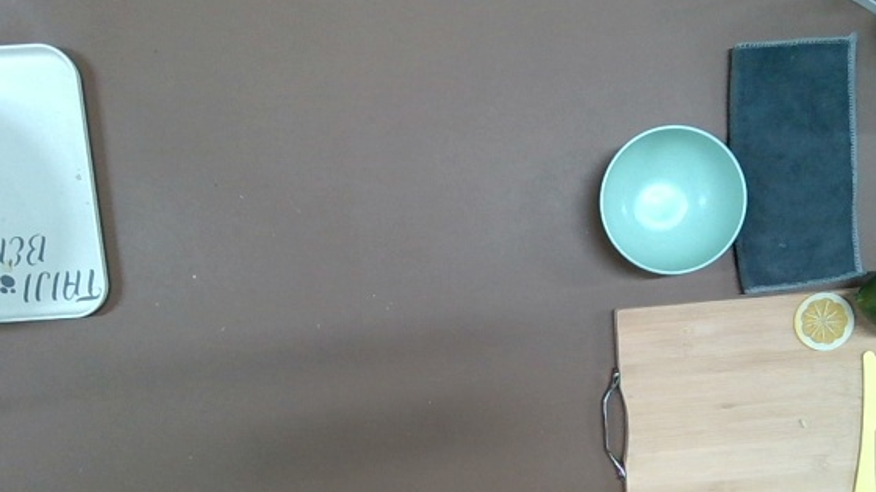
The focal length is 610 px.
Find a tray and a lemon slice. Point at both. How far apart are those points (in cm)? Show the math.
Tray: at (54, 276), depth ≈ 60.9 cm
Lemon slice: at (823, 318), depth ≈ 59.6 cm
Offset in the image plane ≈ 77.3 cm
Depth offset = 60.9 - 59.6 = 1.3 cm
Straight-line distance = √(offset in the image plane² + depth offset²) = √(77.3² + 1.3²) = 77.3 cm
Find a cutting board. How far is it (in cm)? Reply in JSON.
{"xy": [743, 417], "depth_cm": 60.9}
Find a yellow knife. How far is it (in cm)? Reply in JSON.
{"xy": [865, 488], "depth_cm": 61.3}
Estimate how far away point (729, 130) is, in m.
0.590
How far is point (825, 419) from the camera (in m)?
0.608
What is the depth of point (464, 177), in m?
0.598
